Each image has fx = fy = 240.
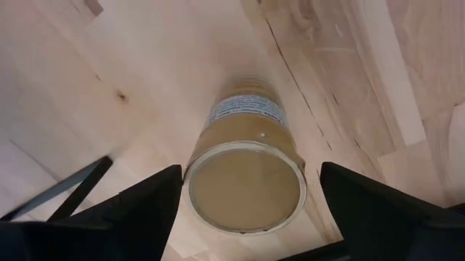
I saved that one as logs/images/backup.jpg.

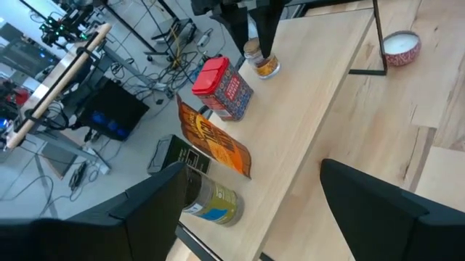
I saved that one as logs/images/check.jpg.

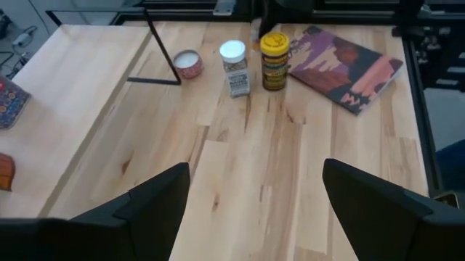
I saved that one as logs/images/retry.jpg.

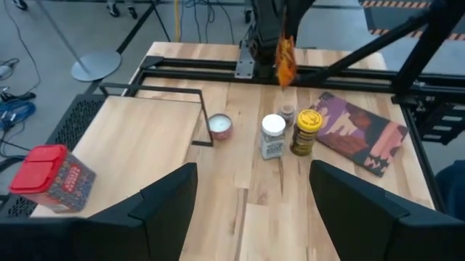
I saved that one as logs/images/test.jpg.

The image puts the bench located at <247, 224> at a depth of 17.8 inches.
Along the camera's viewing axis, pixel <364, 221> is 2.7 inches out.
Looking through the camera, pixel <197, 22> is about 88.1 inches away.
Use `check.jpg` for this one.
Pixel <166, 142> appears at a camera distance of 12.3 inches.
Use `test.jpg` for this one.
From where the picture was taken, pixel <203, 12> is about 92.8 inches away.
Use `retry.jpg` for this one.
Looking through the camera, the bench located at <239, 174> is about 15.7 inches away.
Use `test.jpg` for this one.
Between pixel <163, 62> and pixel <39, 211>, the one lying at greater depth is pixel <163, 62>.
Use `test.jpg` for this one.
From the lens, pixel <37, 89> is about 71.2 inches away.
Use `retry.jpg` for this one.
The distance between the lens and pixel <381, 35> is 20.5 inches.
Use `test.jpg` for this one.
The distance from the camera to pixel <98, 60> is 77.8 inches.
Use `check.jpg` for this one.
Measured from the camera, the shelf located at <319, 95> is 12.4 inches away.
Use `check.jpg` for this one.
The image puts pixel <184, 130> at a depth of 9.4 inches.
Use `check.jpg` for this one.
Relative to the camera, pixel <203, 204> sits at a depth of 9.5 inches.
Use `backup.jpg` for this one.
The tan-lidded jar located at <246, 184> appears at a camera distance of 4.4 inches.
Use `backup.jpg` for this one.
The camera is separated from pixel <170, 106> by 8.4 inches.
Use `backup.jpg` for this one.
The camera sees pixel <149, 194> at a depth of 2.9 inches.
